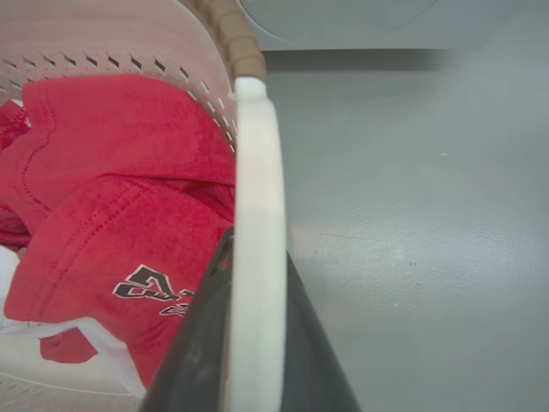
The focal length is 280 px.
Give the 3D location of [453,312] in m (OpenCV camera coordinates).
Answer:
(0.135, 0.080, 0.212)

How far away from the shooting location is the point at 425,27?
0.202 meters

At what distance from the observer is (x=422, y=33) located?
0.685 feet

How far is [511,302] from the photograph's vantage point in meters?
0.206

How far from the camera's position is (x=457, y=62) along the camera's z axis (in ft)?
0.794

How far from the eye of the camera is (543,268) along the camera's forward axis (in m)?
0.207

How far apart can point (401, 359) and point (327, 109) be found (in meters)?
0.210

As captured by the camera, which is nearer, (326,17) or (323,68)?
(326,17)

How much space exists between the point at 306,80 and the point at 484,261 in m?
0.203

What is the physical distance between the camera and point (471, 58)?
9.47 inches

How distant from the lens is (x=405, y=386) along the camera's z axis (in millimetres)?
205

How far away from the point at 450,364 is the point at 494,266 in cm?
8.0

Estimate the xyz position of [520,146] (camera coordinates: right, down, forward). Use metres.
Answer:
(0.187, -0.046, 0.224)

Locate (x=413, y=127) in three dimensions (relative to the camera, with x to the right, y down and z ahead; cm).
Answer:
(11.2, -6.3, 24.0)

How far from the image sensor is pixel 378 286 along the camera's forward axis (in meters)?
0.223

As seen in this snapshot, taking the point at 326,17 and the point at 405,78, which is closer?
the point at 326,17

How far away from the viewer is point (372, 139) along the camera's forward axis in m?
0.244

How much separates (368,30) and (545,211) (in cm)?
18.6

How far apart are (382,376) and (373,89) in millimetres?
231

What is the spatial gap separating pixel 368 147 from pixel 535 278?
0.156 m
